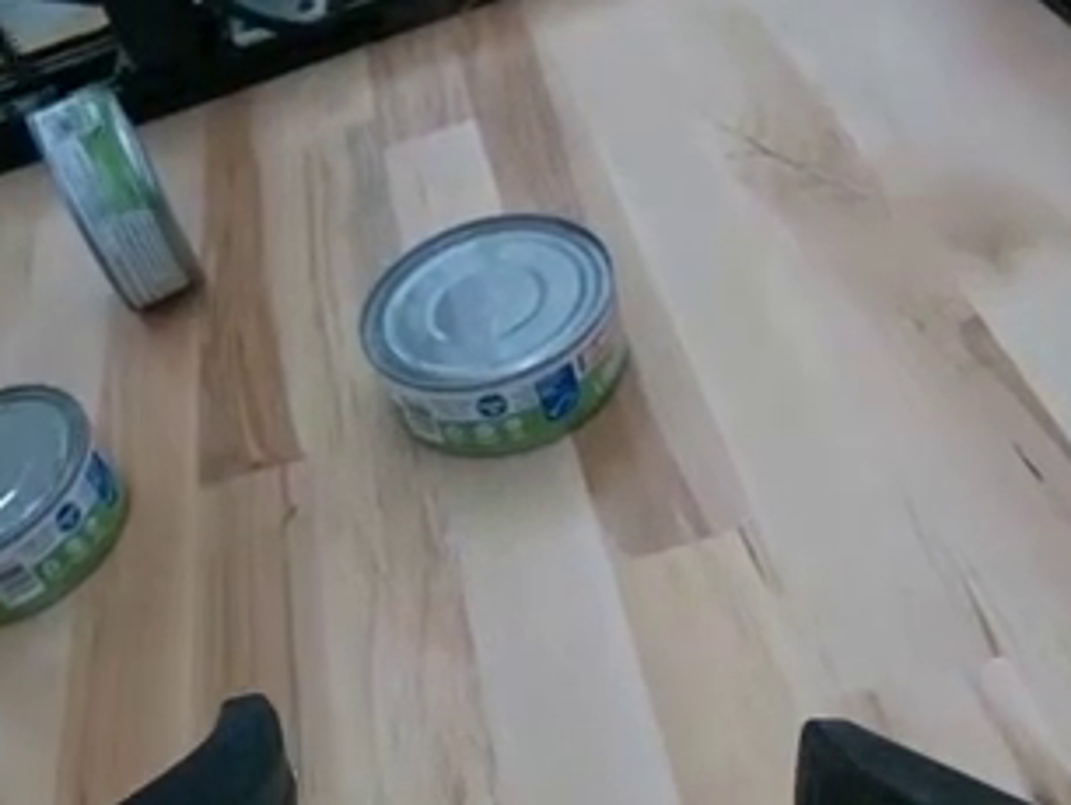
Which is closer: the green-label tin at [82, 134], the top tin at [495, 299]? the top tin
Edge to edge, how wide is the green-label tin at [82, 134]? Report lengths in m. 0.04 m
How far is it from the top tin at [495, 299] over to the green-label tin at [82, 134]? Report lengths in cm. 19 cm
